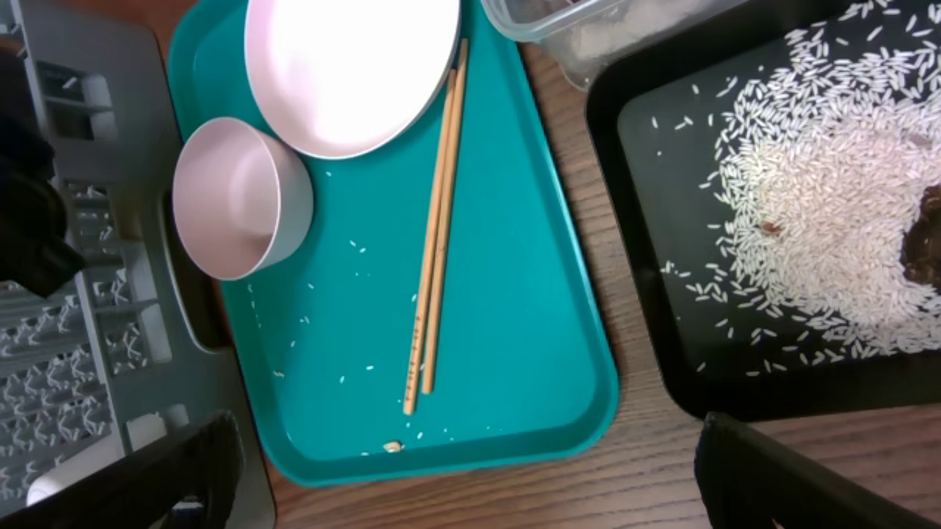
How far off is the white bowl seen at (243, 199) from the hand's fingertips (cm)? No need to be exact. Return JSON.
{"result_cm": 36}
